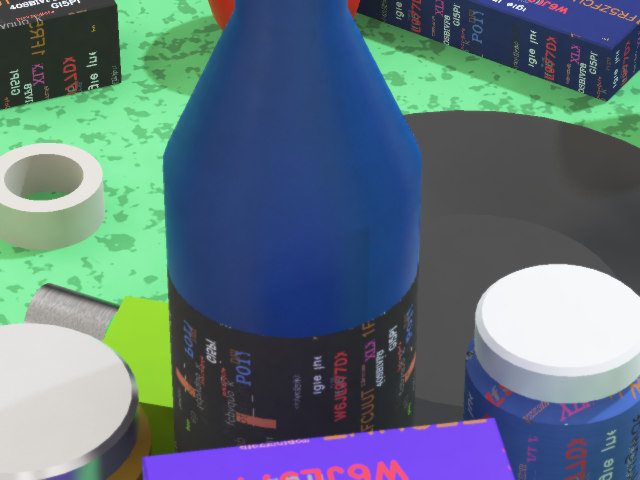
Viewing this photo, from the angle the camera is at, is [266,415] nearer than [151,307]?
Yes

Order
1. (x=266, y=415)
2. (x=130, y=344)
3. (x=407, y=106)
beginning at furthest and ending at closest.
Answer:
(x=407, y=106)
(x=130, y=344)
(x=266, y=415)

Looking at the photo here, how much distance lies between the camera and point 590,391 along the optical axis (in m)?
0.787

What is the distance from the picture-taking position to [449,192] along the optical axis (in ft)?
3.377

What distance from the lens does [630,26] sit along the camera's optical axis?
1.090 metres

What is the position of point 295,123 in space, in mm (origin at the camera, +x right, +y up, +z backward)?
(-7, 32, -705)

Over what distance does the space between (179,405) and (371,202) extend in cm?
10.6

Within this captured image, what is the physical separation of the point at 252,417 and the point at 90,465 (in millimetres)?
54

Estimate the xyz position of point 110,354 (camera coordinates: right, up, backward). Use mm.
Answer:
(-67, -36, -807)

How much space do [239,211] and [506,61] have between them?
1.378ft

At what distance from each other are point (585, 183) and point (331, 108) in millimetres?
335

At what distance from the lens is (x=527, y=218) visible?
1.021 metres

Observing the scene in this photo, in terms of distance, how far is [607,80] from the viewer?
108.7cm

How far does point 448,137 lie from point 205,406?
303 millimetres

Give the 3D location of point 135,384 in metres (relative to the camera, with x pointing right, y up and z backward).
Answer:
(-0.058, -0.045, -0.798)

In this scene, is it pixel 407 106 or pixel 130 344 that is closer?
pixel 130 344

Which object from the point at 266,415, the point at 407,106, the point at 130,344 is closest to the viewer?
the point at 266,415

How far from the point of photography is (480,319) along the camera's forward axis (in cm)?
80.2

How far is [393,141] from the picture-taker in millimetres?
724

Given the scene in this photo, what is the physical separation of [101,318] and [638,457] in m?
0.222

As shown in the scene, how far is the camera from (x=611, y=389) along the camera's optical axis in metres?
0.790

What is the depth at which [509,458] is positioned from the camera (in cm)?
80.6
